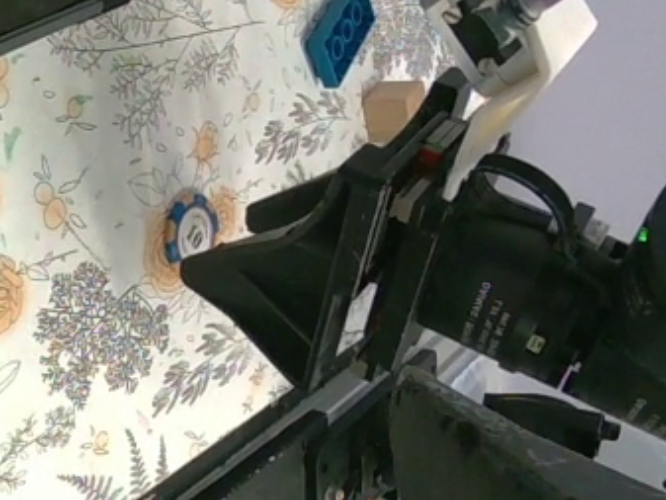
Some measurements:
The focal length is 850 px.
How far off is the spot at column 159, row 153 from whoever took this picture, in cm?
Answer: ~37.0cm.
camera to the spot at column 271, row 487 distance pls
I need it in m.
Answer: ~0.483m.
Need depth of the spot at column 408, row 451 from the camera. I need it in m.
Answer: ~0.136m.
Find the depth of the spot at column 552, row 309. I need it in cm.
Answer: ~29.9cm.
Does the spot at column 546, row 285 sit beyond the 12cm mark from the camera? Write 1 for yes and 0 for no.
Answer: 1
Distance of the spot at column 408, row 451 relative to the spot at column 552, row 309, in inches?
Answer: ~6.9in.
